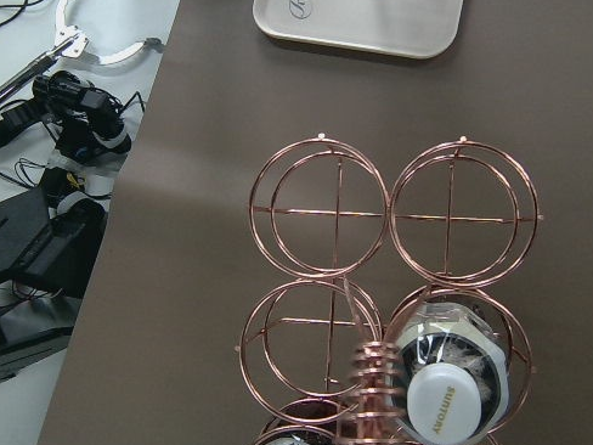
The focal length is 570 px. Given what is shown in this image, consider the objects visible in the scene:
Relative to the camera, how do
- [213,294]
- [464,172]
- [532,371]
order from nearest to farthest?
[532,371] < [464,172] < [213,294]

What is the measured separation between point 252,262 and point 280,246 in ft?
0.12

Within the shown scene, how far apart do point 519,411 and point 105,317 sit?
42.4cm

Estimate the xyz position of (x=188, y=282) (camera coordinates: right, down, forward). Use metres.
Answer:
(-0.112, 0.063, 0.598)

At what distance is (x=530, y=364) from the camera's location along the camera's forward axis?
20.06 inches

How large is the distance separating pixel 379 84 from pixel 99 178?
396 mm

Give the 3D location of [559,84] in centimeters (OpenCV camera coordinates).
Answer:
(25.8, -13.5, 53.9)

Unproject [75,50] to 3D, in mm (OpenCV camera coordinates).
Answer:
(-297, -232, 767)

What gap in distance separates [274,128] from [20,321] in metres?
0.40

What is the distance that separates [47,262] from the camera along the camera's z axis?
23.81 inches

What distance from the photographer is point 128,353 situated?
23.74 inches

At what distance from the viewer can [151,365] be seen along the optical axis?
596mm

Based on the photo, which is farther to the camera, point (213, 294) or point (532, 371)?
point (213, 294)

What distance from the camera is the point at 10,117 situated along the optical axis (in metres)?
0.69

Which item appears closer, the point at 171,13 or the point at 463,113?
the point at 463,113

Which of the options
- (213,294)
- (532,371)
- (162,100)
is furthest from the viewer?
(162,100)

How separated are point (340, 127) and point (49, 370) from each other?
0.48 metres

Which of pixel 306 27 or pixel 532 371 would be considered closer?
pixel 532 371

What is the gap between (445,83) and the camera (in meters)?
0.56

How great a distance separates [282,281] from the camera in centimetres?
57.6

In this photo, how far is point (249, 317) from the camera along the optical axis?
1.886 ft

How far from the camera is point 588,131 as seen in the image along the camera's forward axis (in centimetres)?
52.8
